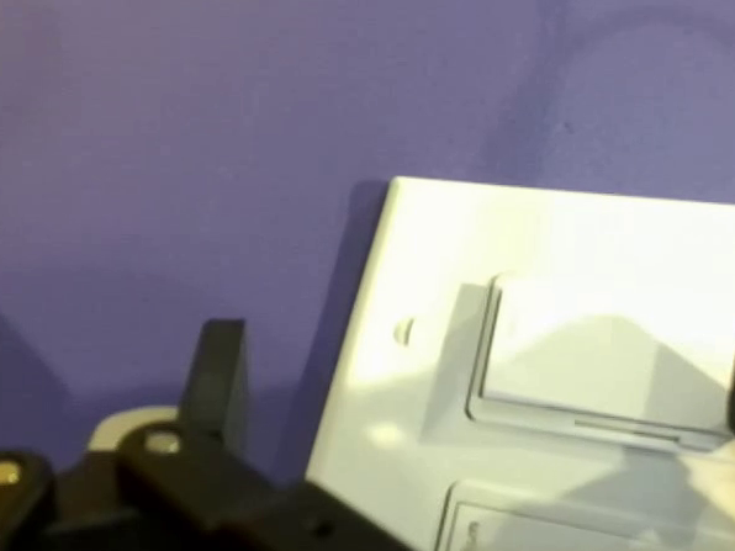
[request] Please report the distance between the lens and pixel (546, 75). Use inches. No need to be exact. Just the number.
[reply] 9
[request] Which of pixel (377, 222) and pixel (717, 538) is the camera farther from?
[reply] pixel (377, 222)
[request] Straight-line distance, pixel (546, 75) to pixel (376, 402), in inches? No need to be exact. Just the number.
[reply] 4
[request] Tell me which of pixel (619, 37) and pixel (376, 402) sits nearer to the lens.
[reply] pixel (376, 402)
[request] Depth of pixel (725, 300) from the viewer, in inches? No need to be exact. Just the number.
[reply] 7
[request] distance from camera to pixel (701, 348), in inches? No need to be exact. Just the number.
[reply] 7
